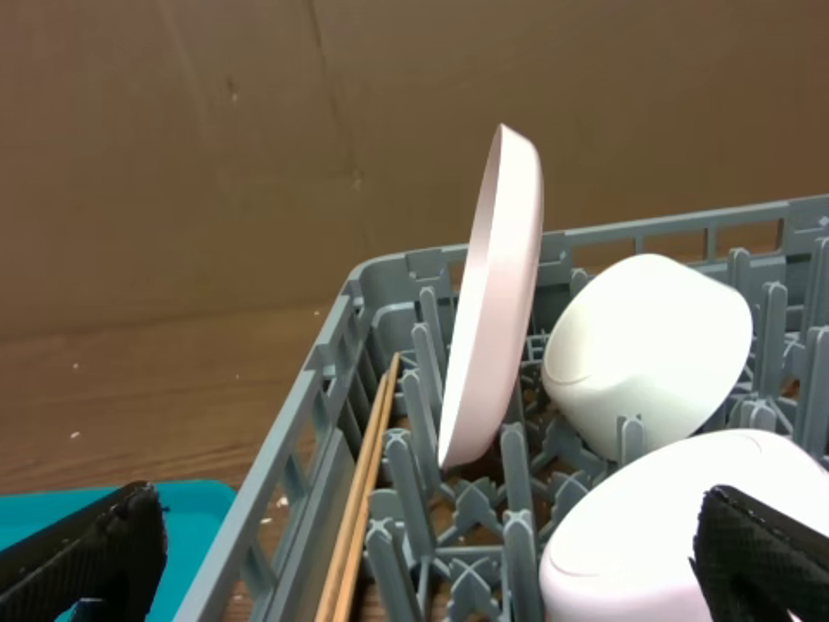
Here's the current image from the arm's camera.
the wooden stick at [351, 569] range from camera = 279 millimeters
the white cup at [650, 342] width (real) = 106 millimeters
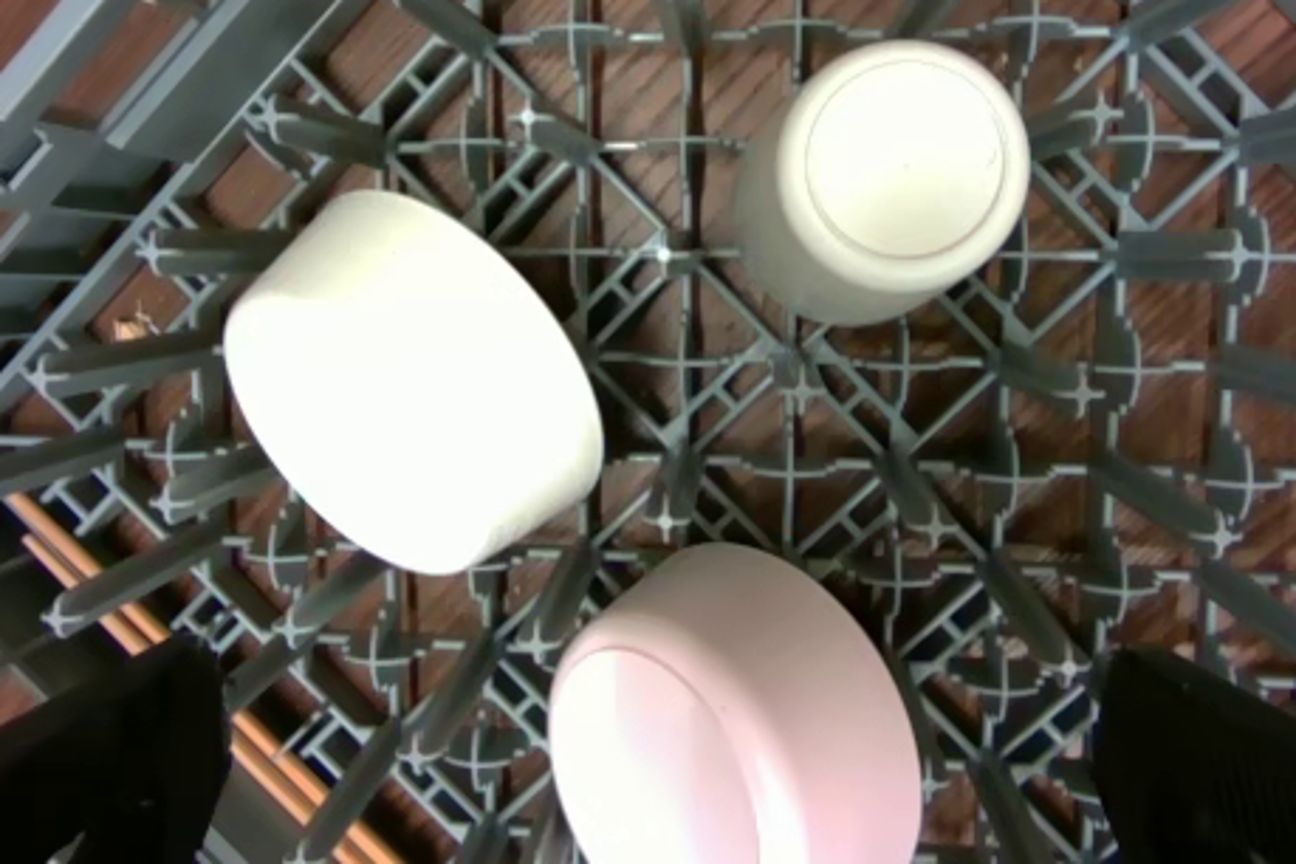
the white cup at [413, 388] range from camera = 232 millimeters
